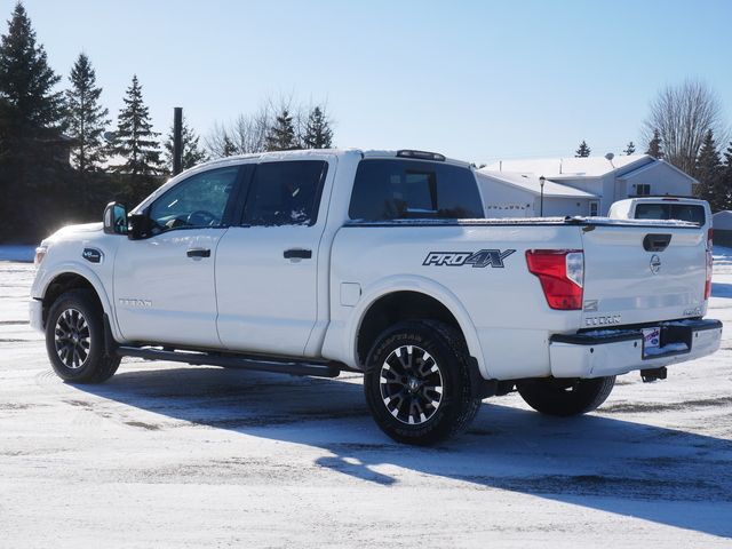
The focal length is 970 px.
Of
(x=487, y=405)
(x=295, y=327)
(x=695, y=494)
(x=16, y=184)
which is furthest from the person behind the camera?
(x=16, y=184)

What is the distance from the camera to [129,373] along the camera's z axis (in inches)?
392

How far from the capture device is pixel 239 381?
31.4 feet

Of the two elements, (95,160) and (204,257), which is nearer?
(204,257)

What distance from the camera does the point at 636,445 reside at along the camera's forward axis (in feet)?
22.7

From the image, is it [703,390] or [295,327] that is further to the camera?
[703,390]

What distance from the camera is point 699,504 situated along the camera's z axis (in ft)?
17.5

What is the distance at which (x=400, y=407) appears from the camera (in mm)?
6719

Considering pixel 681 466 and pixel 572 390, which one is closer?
pixel 681 466

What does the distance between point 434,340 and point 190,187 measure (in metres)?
2.90

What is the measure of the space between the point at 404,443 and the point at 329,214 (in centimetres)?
179

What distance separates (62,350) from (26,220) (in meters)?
46.4

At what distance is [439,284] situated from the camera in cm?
649

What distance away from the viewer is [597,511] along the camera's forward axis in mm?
5180

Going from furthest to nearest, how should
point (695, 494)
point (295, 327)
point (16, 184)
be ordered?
1. point (16, 184)
2. point (295, 327)
3. point (695, 494)

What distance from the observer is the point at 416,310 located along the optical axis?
7070 mm

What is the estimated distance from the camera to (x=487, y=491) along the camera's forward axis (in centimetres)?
557

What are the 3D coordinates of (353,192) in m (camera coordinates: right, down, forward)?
(-0.09, -0.62, 7.34)

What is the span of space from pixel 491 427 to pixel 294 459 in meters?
1.89

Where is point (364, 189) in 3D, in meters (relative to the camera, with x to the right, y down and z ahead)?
(-0.01, -0.65, 7.41)

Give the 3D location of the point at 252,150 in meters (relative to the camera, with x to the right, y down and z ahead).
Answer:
(-8.73, -9.52, 74.06)

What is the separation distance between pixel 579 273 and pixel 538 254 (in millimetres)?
279

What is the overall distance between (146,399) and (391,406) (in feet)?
8.67
